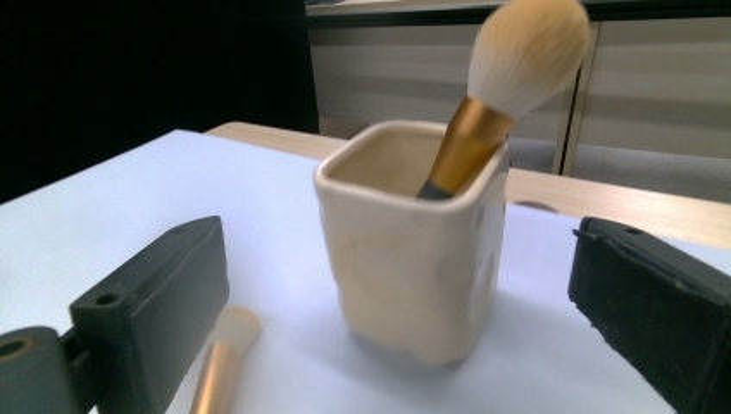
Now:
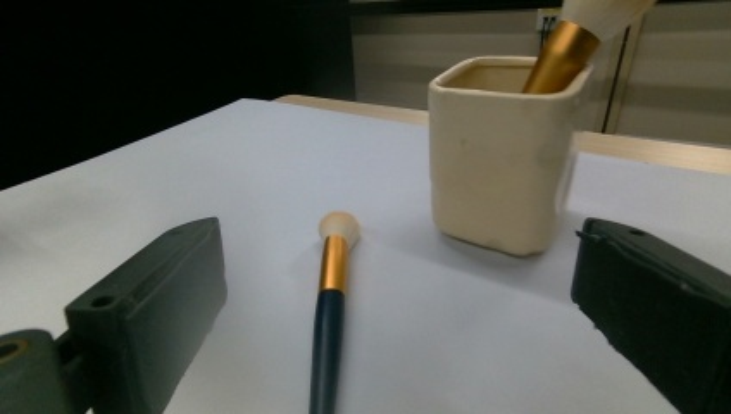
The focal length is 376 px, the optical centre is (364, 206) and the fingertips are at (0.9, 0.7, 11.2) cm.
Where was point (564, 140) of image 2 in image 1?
[470, 248]
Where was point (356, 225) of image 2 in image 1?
[253, 321]
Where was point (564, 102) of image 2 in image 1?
[461, 213]
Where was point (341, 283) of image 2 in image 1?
[218, 408]
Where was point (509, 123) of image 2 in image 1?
[400, 233]
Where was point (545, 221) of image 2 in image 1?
[458, 333]
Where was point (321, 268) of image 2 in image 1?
[197, 388]
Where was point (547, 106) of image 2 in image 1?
[440, 219]
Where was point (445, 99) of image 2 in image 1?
[328, 196]
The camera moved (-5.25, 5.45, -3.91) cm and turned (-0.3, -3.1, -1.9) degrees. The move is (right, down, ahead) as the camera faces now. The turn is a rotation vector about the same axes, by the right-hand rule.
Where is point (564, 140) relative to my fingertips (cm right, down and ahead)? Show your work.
In image 1: (470, 248)
Lens distortion: small
Corrected for the turn = (470, 248) rotated by (0.3, 3.1, 1.9) degrees = (491, 251)
Parallax in y = 251 - 140 = 111 px
Pixels from centre = 251 - 206 = 45 px
Depth = (focal length × move down - pixels from centre × move ahead) / parallax = (376 × 5.45 - 45 × (-3.91)) / 111 = (2049.2 - (-175.95)) / 111 = 2225.15 / 111 = 20.0 cm
Right of the camera = (x - centre x) × depth / focal length = (564 - 364) × 20.0 / 376 = 10.6 cm
Down from the camera = (y - centre y) × depth / focal length = (140 - 206) × 20.0 / 376 = -3.5 cm
From the fingertips = (right, down, depth) - fingertips = (10.6, -3.5, 20.0) - (0.9, 0.7, 11.2) = (9.7, -4.2, 8.8) cm
Between the fingers? no
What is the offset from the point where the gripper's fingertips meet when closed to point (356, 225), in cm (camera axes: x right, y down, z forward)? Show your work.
In image 1: (253, 321)
Lens distortion: small
Corrected for the turn = (253, 321) rotated by (0.3, 3.1, 1.9) degrees = (271, 314)
Parallax in y = 314 - 225 = 89 px
Pixels from centre = 314 - 206 = 108 px
Depth = (focal length × move down - pixels from centre × move ahead) / parallax = (376 × 5.45 - 108 × (-3.91)) / 89 = (2049.2 - (-422.28)) / 89 = 2471.48 / 89 = 27.8 cm
Right of the camera = (x - centre x) × depth / focal length = (356 - 364) × 27.8 / 376 = -0.6 cm
Down from the camera = (y - centre y) × depth / focal length = (225 - 206) × 27.8 / 376 = 1.4 cm
From the fingertips = (right, down, depth) - fingertips = (-0.6, 1.4, 27.8) - (0.9, 0.7, 11.2) = (-1.5, 0.7, 16.6) cm
Between the fingers? no
